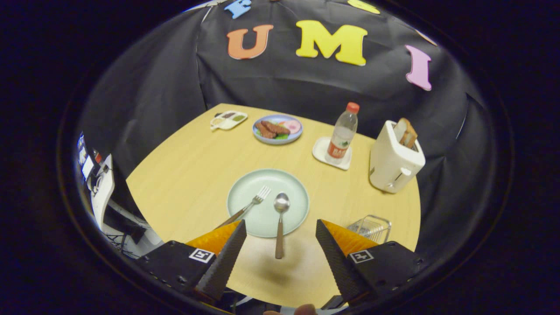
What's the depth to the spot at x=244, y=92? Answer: approx. 29.9 inches
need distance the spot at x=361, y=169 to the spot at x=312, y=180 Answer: approx. 7.5 inches
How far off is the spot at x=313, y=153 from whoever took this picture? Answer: approx. 18.4 inches
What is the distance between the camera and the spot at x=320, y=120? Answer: approx. 29.6 inches
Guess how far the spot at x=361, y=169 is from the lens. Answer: approx. 16.9 inches
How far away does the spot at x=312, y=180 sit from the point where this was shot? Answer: approx. 15.4 inches
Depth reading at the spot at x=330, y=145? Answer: approx. 16.5 inches
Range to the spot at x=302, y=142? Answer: approx. 20.9 inches
